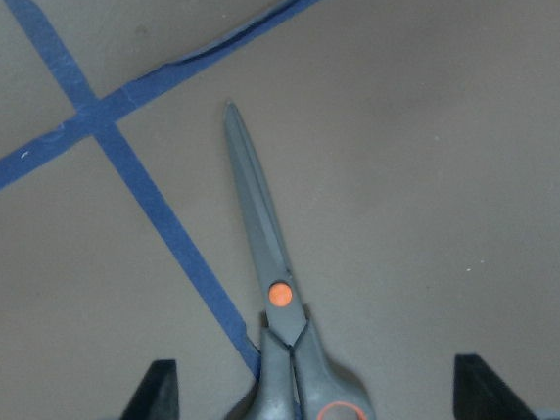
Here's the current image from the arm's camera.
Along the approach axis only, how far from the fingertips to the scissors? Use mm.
36 mm
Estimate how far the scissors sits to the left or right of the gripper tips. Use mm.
7 mm left
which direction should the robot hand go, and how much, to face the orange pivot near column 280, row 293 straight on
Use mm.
12 mm left / 16 mm up
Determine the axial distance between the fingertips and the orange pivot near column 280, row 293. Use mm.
35 mm
